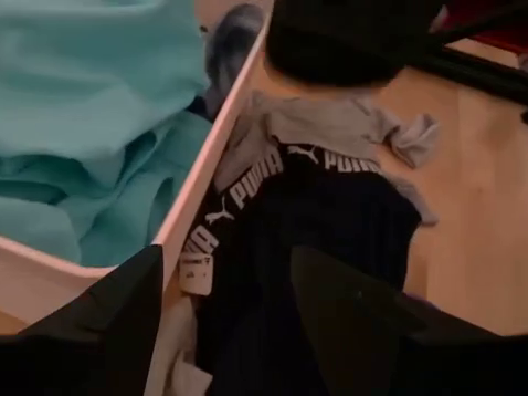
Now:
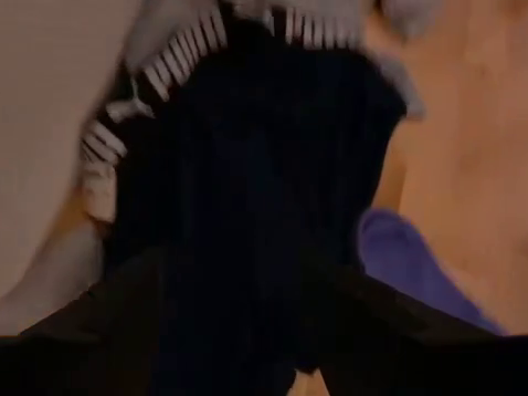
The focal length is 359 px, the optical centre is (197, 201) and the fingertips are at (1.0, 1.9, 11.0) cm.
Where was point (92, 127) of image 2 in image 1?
[196, 228]
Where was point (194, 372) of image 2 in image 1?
out of view
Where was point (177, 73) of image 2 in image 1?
[250, 191]
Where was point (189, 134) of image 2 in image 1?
[261, 234]
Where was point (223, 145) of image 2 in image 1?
[286, 242]
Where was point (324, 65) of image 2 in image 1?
[354, 185]
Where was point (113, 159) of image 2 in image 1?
[211, 251]
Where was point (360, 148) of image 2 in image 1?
[388, 247]
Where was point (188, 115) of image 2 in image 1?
[259, 220]
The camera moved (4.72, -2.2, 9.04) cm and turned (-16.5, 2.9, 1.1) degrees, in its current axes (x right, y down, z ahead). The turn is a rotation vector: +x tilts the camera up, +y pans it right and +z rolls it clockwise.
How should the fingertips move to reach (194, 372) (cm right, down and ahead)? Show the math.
Match in image 1: out of view, so can't triangulate
Depth ≈ 20.7 cm
Right of the camera = (x − centre x) × depth ÷ focal length = (194 − 197) × 20.7 ÷ 359 = -0.2 cm
Down from the camera = (y − centre y) × depth ÷ focal length = (372 − 201) × 20.7 ÷ 359 = 9.9 cm
From the fingertips = (right, down, depth) − fingertips = (-0.2, 9.9, 20.7) − (1.0, 1.9, 11.0) = (-1.2, 8.0, 9.7) cm
Between the fingers? no
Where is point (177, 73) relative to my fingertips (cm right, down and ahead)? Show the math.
Match in image 1: (250, 191)
Lens distortion: small
Without the rotation = (250, 191) rotated by (16.5, -2.9, -1.1) degrees = (232, 83)
Disparity in x = 232 − 177 = 55 px
Pixels from centre = 232 − 197 = 35 px
Depth = (focal length × move right − pixels from centre × move ahead) ÷ disparity = (359 × 4.72 − 35 × 9.04) ÷ 55 = (1694.48 − 316.4) ÷ 55 = 1378.08 ÷ 55 = 25.1 cm
Right of the camera = (x − centre x) × depth ÷ focal length = (177 − 197) × 25.1 ÷ 359 = -1.4 cm
Down from the camera = (y − centre y) × depth ÷ focal length = (73 − 201) × 25.1 ÷ 359 = -8.9 cm
From the fingertips = (right, down, depth) − fingertips = (-1.4, -8.9, 25.1) − (1.0, 1.9, 11.0) = (-2.4, -10.8, 14.1) cm
Between the fingers? no
